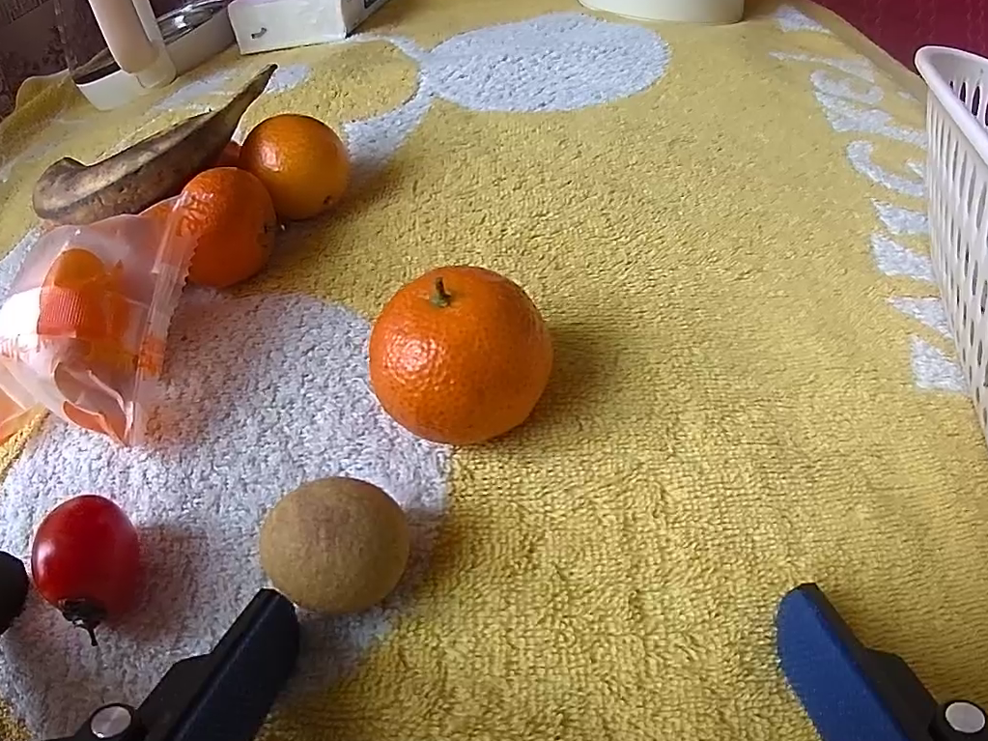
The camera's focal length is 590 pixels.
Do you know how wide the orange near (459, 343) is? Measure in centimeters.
That'd be about 4 cm.
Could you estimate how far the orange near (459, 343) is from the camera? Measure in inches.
5 in.
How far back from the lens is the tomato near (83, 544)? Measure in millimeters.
I'd say 100 mm.
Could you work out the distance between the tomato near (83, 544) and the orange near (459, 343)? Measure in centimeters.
I get 9 cm.
